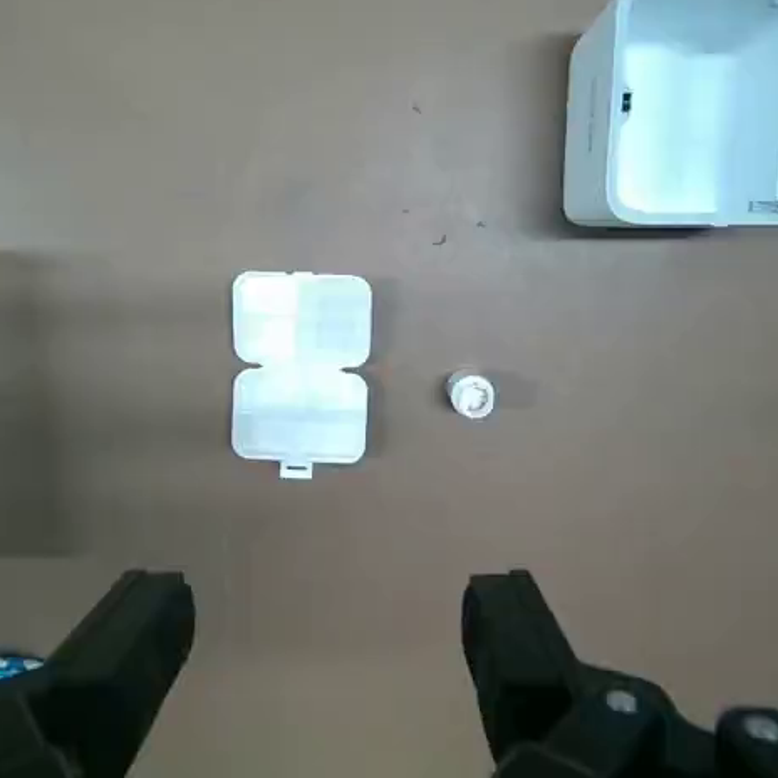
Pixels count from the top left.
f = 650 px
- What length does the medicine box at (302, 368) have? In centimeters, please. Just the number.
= 16.4
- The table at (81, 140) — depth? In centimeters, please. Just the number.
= 50.9
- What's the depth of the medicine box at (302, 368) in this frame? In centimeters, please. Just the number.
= 53.2
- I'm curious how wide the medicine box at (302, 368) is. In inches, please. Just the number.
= 3.9
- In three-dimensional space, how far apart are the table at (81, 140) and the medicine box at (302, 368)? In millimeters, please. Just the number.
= 251
